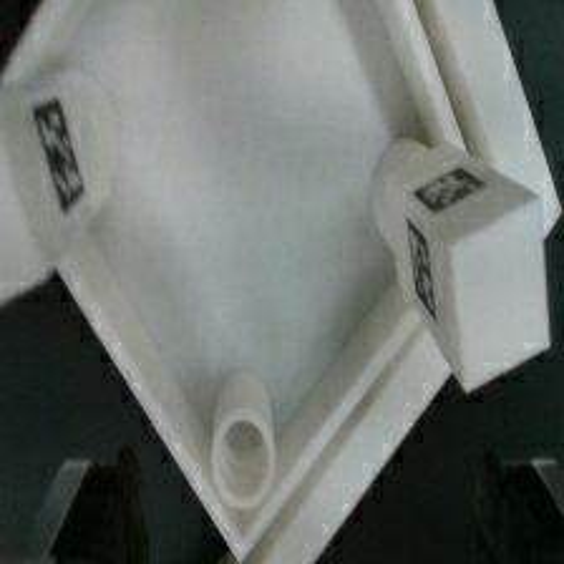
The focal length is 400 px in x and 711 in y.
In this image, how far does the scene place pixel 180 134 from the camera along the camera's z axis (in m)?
0.202

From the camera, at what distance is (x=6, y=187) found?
11.4 cm

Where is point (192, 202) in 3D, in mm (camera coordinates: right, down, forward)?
(-49, -22, 209)

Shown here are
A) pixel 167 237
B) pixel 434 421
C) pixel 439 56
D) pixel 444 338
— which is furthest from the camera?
pixel 434 421

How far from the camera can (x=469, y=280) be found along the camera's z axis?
128 mm

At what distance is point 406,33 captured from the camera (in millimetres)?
180

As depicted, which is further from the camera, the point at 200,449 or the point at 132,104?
the point at 200,449

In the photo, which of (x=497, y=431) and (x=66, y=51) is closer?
(x=66, y=51)

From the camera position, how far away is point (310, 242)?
218 mm

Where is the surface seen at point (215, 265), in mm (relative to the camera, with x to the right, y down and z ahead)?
(-38, -4, 216)

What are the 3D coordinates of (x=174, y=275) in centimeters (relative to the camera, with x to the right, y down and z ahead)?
(-6.0, -0.1, 21.5)

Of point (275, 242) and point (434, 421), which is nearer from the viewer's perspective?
point (275, 242)

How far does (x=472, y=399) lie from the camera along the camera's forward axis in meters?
0.246

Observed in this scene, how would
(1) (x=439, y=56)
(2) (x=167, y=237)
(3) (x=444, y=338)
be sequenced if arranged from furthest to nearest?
(2) (x=167, y=237) > (1) (x=439, y=56) > (3) (x=444, y=338)

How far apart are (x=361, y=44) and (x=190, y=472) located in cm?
15.2

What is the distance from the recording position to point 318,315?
0.226 metres

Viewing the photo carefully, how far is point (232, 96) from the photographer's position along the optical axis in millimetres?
201

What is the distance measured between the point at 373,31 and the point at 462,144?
0.053 meters

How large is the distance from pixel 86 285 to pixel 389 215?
0.481ft

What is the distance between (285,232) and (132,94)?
0.283ft

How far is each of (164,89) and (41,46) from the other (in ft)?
0.172

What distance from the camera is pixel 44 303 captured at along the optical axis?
0.694ft

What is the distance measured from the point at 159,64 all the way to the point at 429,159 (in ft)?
0.429
